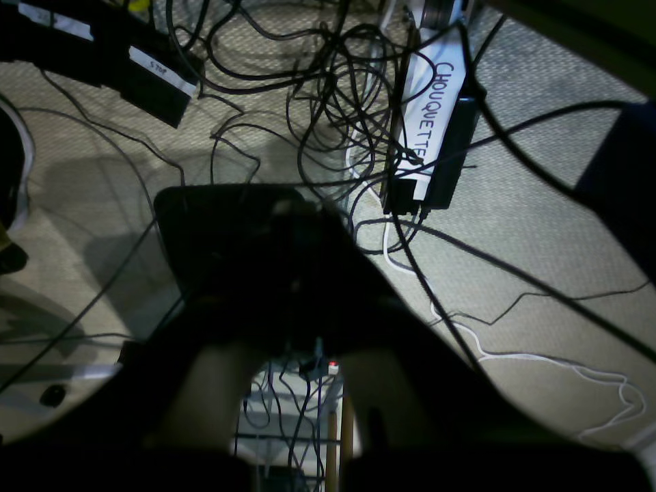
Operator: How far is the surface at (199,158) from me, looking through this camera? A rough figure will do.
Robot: 26 inches
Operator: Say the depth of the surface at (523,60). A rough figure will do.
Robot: 21 inches
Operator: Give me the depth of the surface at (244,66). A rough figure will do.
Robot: 22 inches
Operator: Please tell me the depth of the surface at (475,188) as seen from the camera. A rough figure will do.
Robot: 28 inches
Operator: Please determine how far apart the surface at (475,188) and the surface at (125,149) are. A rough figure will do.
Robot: 25 inches
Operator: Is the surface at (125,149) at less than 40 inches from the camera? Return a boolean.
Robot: true
